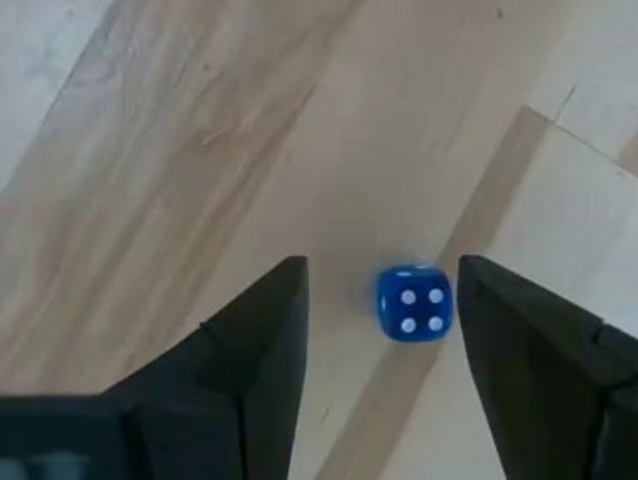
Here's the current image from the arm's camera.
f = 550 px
[INFO] gripper-frame offset to the tiny blue die at (413, 304): 0.2 inches to the right, 0.4 inches down, 0.2 inches forward
